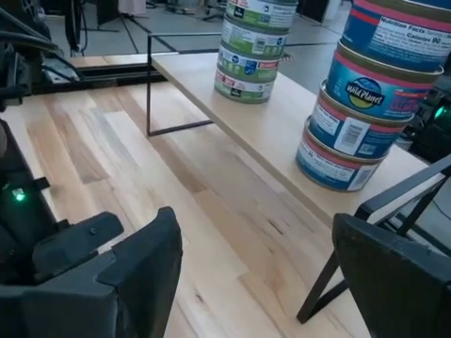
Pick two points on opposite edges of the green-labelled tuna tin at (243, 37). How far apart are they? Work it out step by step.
True size ≈ 8.0 cm
Endpoints: (222, 31), (283, 49)
Size in the image = √((283 − 222)² + (49 − 31)²) = 64 px
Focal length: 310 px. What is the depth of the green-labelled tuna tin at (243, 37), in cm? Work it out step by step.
Distance = focal length × true size / size in the image = 310 × 8.0 / 64 = 38.8 cm
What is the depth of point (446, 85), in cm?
274.8
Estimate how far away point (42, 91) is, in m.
0.610
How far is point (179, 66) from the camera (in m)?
0.477
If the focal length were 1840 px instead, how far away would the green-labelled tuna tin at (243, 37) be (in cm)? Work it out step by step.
Distance = focal length × true size / size in the image = 1840 × 8.0 / 64 = 230.0 cm
